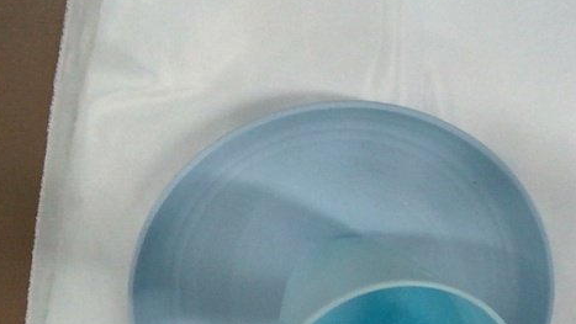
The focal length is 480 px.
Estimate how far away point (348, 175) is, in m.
0.22
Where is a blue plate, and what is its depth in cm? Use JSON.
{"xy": [310, 175], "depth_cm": 22.3}
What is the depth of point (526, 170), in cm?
23.3
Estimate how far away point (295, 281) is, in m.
0.21
